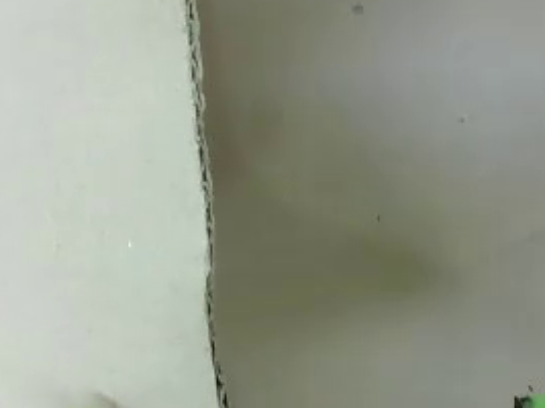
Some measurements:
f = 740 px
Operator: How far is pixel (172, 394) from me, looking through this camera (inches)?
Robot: 5.2 in
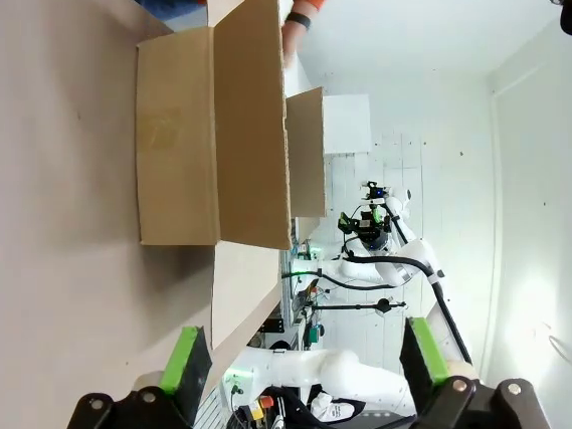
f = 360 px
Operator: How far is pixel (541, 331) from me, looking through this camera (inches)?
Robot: 79.8 in
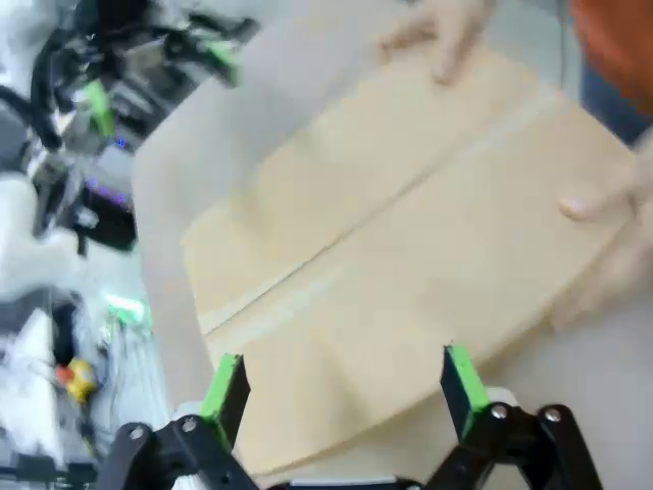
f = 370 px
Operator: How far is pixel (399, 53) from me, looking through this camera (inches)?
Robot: 12.0 in
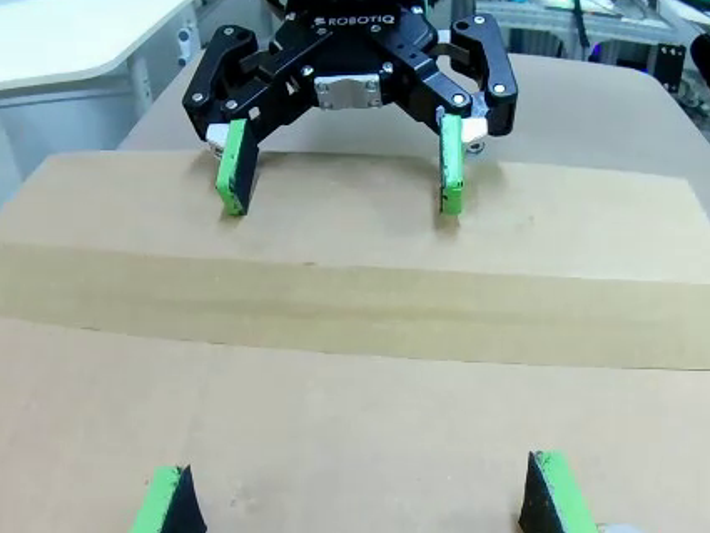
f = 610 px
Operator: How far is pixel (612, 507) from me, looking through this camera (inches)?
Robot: 5.5 in
